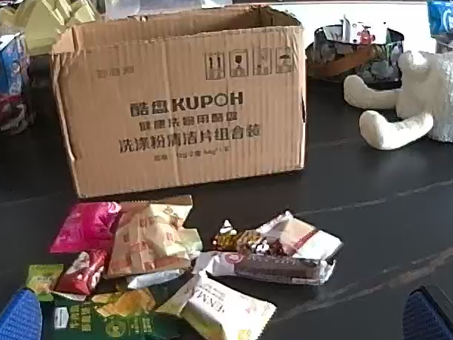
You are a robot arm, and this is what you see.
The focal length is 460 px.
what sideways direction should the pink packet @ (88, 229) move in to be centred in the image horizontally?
right
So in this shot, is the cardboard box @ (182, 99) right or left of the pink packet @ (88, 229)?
right
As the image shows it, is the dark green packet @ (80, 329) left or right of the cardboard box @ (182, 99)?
left
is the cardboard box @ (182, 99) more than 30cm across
nope
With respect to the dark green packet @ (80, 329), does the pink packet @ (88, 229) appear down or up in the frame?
up
